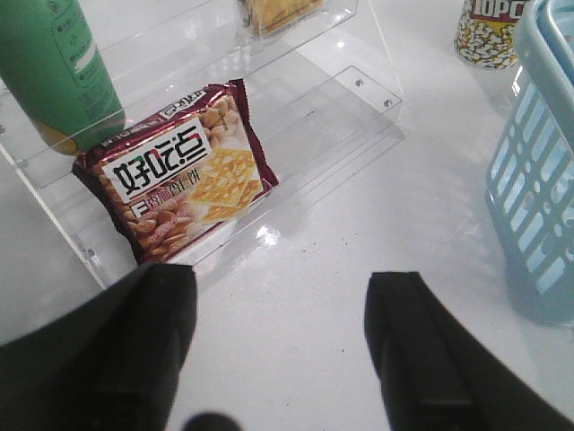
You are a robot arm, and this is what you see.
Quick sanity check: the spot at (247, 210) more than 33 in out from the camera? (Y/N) N
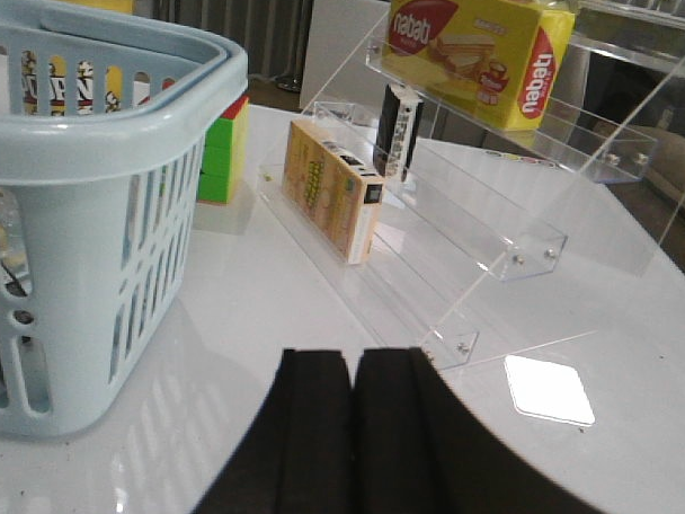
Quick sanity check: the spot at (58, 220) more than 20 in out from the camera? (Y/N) N
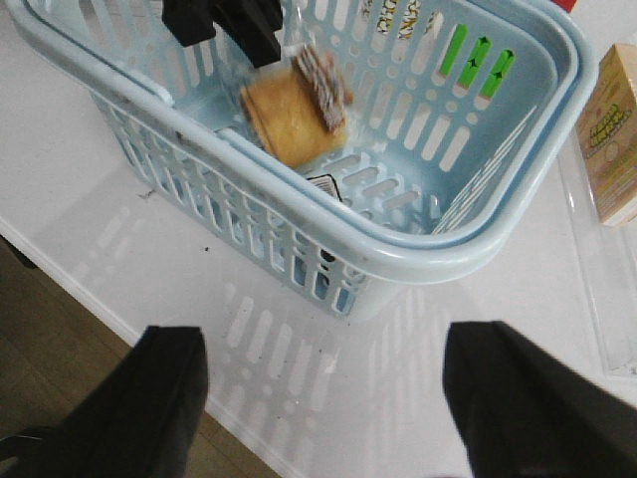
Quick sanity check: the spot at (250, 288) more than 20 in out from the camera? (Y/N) N
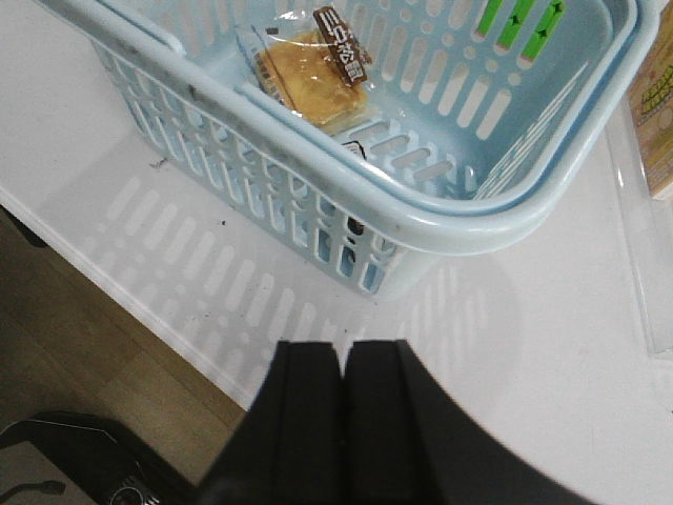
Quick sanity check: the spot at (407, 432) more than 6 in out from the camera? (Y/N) N
